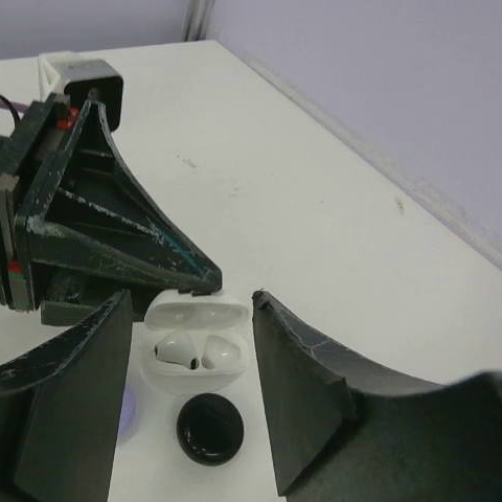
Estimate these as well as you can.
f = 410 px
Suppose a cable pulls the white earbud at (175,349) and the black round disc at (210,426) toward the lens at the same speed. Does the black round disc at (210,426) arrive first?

no

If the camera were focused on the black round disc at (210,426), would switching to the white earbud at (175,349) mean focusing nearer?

yes

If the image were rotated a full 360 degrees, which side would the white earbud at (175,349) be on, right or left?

left

